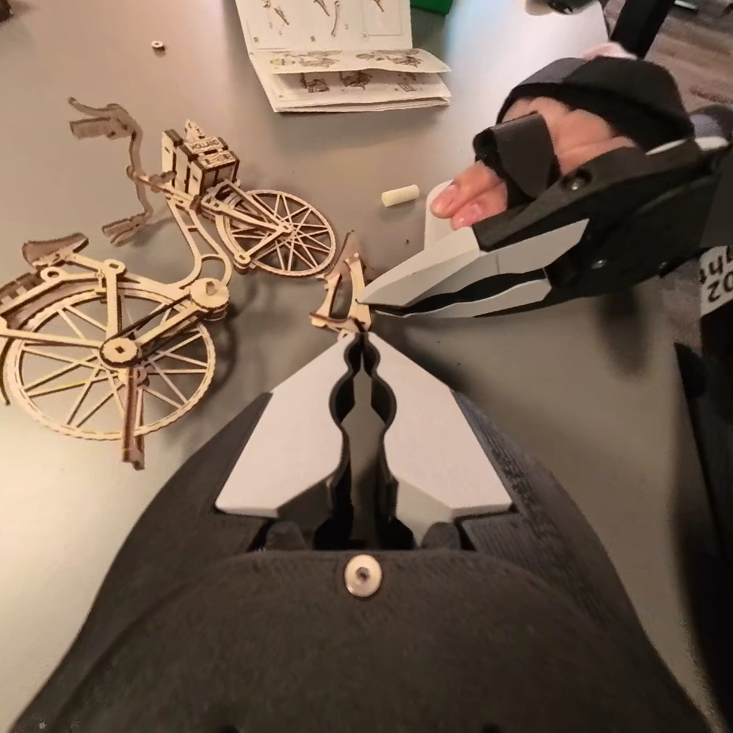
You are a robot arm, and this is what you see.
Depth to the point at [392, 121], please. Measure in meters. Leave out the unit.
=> 0.266
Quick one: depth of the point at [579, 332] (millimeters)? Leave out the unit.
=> 203
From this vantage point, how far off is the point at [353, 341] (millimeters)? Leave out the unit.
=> 126
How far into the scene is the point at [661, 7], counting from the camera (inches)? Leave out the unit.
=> 26.7
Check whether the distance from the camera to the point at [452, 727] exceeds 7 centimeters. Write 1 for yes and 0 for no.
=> 0
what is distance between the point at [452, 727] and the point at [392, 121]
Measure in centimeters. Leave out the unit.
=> 34.4
